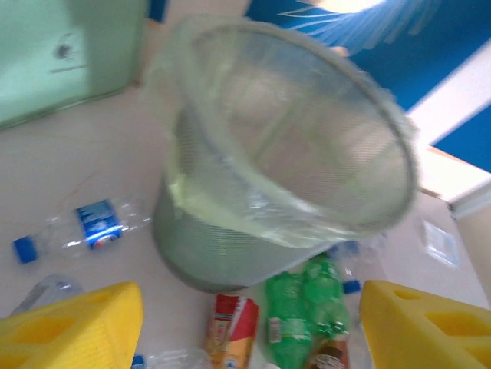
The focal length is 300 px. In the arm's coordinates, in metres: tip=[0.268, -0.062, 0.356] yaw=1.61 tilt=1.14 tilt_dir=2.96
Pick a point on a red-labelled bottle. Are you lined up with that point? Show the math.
Red-labelled bottle: pixel (231, 331)
Spot straight below the gripper: below the picture
Gap right in the picture ~ 0.111 m
Gap up in the picture ~ 0.047 m
Picture right, in the arm's axes = (cos(yaw), sin(yaw)) = (cos(1.61), sin(1.61)) = (-0.039, 0.999)
Picture up, in the arm's axes = (-sin(yaw), cos(yaw)) = (-0.999, -0.039)
Move = gap right * picture right + gap up * picture up = 0.111 * (-0.039, 0.999) + 0.047 * (-0.999, -0.039) = (-0.051, 0.109) m
Goal = tip + move = (0.268, -0.062) + (-0.051, 0.109) = (0.217, 0.047) m
Distance to move = sqrt((-0.051)**2 + 0.109**2) = 0.120 m
Lined up (within 0.02 m)? 0.120 >= 0.02, so no
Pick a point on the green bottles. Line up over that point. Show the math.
Green bottles: pixel (310, 307)
Spot straight below the gripper: below the picture
Gap right in the picture ~ 0.236 m
Gap up in the picture ~ 0.090 m
Picture right, in the arm's axes = (cos(yaw), sin(yaw)) = (cos(1.61), sin(1.61)) = (-0.039, 0.999)
Picture up, in the arm's axes = (-sin(yaw), cos(yaw)) = (-0.999, -0.039)
Move = gap right * picture right + gap up * picture up = 0.236 * (-0.039, 0.999) + 0.090 * (-0.999, -0.039) = (-0.099, 0.232) m
Goal = tip + move = (0.268, -0.062) + (-0.099, 0.232) = (0.169, 0.170) m
Distance to move = sqrt((-0.099)**2 + 0.232**2) = 0.252 m
Lined up to begin with (within 0.02 m)? 0.252 >= 0.02, so no
